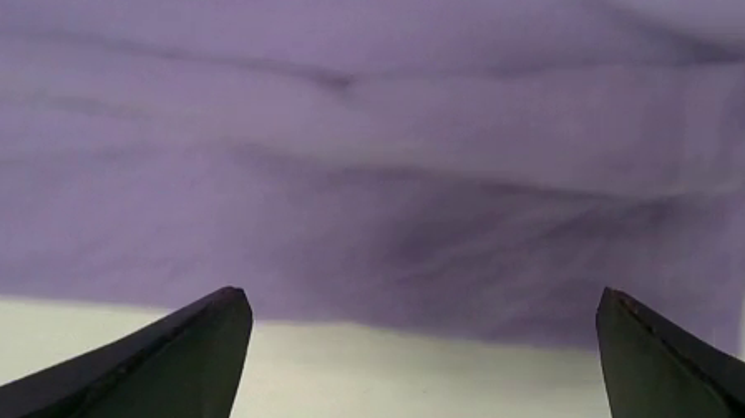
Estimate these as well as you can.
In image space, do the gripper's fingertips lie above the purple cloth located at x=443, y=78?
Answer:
No.
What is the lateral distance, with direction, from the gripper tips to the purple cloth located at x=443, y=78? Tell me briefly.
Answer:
Probably 0.4 cm to the right.
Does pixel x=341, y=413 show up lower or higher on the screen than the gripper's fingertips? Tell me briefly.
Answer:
Pixel x=341, y=413 is lower in the photo.
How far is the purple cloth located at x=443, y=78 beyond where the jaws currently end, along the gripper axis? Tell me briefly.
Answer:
Approximately 9.4 cm.
